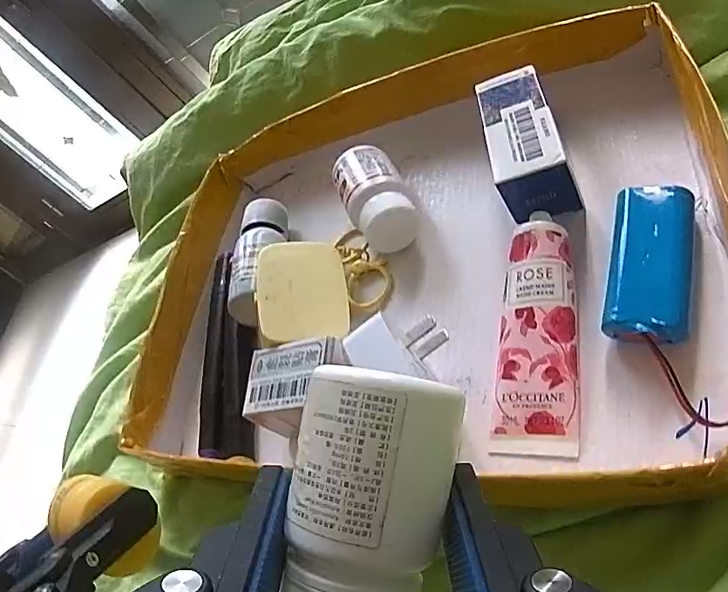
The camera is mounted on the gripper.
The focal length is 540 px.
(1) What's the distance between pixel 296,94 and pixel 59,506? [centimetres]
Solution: 32.1 centimetres
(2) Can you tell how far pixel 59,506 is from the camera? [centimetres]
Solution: 17.7 centimetres
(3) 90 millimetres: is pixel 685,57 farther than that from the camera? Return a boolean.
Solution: true
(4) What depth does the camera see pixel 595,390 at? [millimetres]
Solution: 192 millimetres
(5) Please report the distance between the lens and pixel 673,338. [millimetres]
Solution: 171 millimetres
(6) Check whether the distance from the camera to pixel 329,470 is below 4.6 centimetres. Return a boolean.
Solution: false
